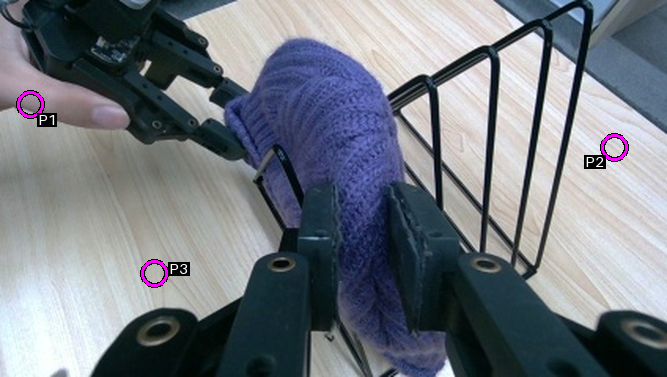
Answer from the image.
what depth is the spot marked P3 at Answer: Approximately 27.1 centimetres
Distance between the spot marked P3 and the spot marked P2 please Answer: Approximately 43.3 centimetres
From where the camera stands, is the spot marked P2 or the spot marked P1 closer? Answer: The spot marked P1
